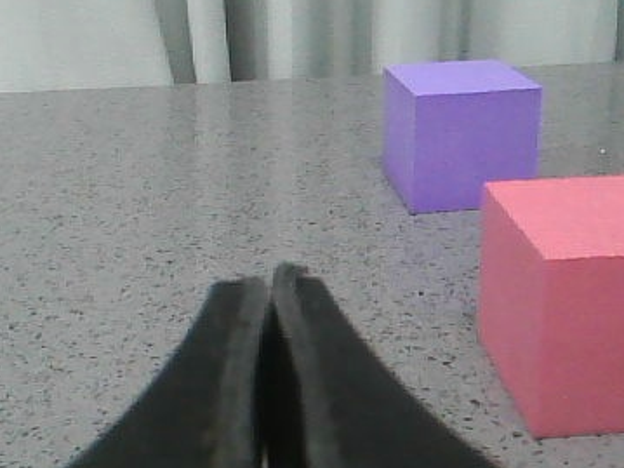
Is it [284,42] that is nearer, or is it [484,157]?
[484,157]

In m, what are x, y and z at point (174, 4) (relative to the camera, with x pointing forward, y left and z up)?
(0.641, 0.106, 0.177)

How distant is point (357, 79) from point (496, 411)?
41.6cm

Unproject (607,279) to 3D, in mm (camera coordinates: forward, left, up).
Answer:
(246, -82, -12)

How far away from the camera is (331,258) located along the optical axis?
37.5 centimetres

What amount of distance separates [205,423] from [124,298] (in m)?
0.273

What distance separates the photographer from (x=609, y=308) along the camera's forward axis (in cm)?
25.0

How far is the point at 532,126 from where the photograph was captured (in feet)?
1.333

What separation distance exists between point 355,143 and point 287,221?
4.76 inches

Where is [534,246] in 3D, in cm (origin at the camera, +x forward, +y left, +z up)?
(25.1, -6.4, -0.3)

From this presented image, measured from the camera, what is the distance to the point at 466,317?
32.9cm

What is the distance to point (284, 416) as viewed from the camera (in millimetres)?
98

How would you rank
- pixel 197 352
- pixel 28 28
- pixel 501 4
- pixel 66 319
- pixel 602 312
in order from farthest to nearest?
pixel 501 4 > pixel 28 28 > pixel 66 319 > pixel 602 312 > pixel 197 352

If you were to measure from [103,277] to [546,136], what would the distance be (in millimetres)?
290

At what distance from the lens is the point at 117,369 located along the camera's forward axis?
300 mm

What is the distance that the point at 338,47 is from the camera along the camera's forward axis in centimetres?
67.8

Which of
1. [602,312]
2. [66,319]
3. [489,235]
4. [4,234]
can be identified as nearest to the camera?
[602,312]

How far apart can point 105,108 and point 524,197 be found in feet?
1.265

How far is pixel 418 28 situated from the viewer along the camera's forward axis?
66.0 centimetres

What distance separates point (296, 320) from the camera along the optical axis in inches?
4.13

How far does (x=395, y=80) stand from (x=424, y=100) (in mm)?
40

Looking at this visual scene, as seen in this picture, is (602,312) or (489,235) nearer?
(602,312)

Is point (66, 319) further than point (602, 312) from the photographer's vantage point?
Yes
